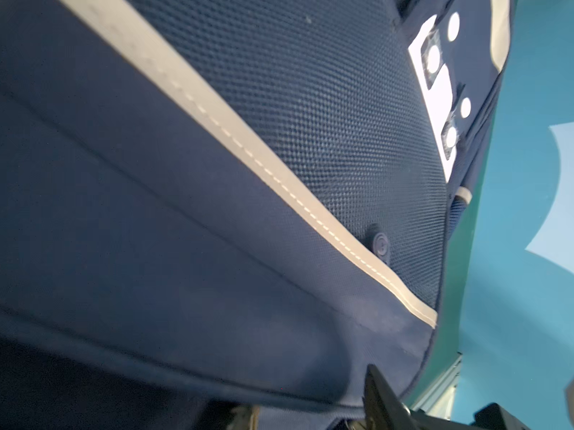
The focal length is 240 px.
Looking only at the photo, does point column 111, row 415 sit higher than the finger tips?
no

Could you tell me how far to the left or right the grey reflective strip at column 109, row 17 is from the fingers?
left by 37 millimetres

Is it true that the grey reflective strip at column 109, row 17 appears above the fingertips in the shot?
yes

